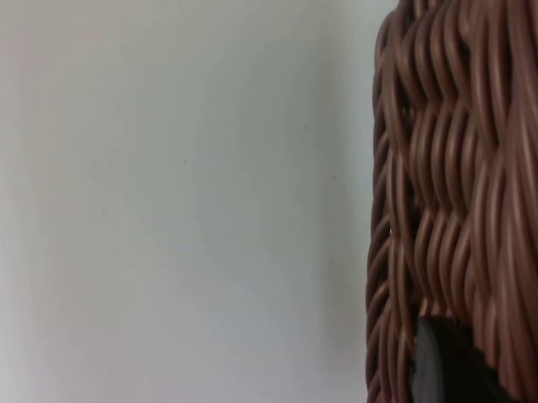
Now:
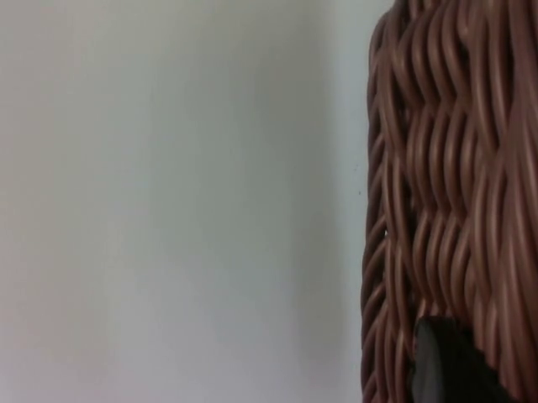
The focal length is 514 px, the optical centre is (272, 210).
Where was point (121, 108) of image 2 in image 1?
[185, 119]
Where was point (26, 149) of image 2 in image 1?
[106, 148]
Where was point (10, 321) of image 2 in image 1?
[82, 293]
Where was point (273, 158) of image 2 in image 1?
[316, 170]
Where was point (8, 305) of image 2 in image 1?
[82, 279]
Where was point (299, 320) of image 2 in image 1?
[334, 321]
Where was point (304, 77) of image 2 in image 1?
[348, 99]
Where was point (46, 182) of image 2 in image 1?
[120, 177]
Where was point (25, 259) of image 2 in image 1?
[98, 240]
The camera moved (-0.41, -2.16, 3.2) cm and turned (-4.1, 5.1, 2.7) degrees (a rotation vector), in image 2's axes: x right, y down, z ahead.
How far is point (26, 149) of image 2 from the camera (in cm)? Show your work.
In image 1: (106, 148)
Lens distortion: small
Without the rotation = (106, 148) rotated by (4.1, -5.1, -2.7) degrees = (48, 117)
Parallax in y = 117 - 149 = -32 px
Pixels from centre = 117 - 210 = -93 px
Depth = (focal length × move down - pixels from centre × move ahead) / parallax = (514 × (-2.16) - (-93) × 3.2) / (-32) = (-1110.24 - (-297.6)) / (-32) = -812.64 / (-32) = 25.4 cm
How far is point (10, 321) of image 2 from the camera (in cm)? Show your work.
In image 1: (82, 293)
Lens distortion: small
Without the rotation = (82, 293) rotated by (4.1, -5.1, -2.7) degrees = (34, 268)
Parallax in y = 268 - 321 = -53 px
Pixels from centre = 268 - 210 = 58 px
Depth = (focal length × move down - pixels from centre × move ahead) / parallax = (514 × (-2.16) - 58 × 3.2) / (-53) = (-1110.24 - 185.6) / (-53) = -1295.84 / (-53) = 24.4 cm
